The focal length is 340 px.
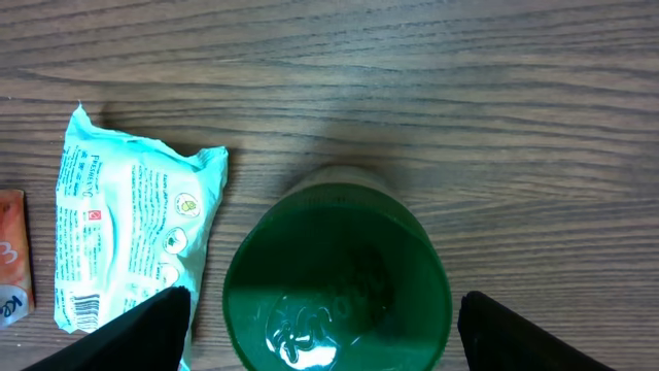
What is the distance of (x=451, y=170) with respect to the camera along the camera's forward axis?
167mm

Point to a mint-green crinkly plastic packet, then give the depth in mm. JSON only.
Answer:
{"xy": [124, 227], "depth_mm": 163}

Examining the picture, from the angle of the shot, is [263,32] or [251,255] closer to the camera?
[251,255]

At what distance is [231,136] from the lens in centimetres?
17.3

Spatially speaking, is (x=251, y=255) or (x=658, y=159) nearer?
(x=251, y=255)

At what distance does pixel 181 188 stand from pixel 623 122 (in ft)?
0.686

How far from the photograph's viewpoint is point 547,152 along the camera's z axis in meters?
0.162

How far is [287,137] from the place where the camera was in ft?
0.560

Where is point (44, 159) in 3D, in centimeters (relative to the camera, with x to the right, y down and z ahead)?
(-15.5, -1.4, 18.2)

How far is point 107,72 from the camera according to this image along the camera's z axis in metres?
0.172

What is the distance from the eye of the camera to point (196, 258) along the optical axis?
6.61 inches

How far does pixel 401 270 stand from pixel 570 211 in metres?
0.127

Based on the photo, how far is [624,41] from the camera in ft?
0.501

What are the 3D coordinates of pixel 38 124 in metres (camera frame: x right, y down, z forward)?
(-0.156, -0.032, 0.179)

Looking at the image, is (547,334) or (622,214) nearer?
(547,334)

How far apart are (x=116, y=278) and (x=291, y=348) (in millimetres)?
121

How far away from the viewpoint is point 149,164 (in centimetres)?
14.7

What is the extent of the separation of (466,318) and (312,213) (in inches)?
2.00
